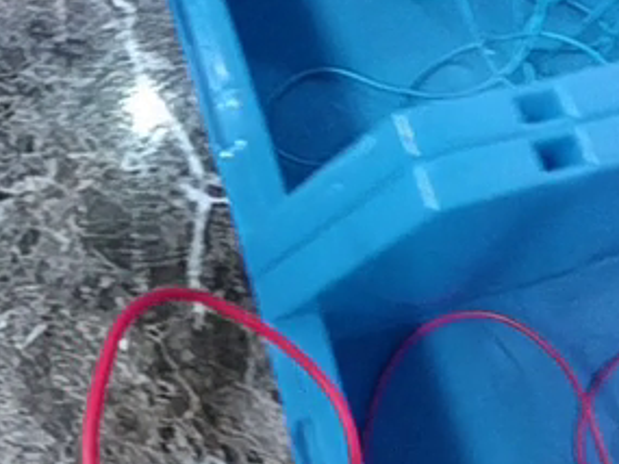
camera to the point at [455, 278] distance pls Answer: 20.6 cm
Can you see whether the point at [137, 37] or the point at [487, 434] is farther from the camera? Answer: The point at [137, 37]
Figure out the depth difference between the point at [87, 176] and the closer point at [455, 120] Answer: 11.3 cm
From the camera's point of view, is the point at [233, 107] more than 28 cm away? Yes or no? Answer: No
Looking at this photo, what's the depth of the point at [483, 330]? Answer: 24.6 cm
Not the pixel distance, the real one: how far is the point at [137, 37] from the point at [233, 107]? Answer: 9.3 cm
